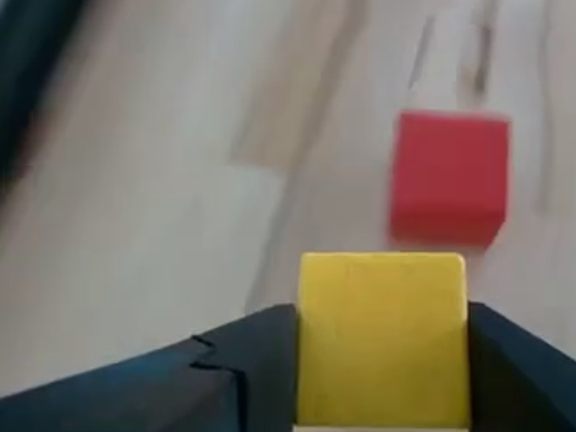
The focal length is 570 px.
measured depth of the small squarish yellow block at (381,341): 94 millimetres
pixel (13,311) distance from viewpoint: 183 millimetres
pixel (132,96) distance from lens: 205 millimetres
distance camera to pixel (4,261): 190 millimetres
pixel (117,344) distance from lens: 174 millimetres
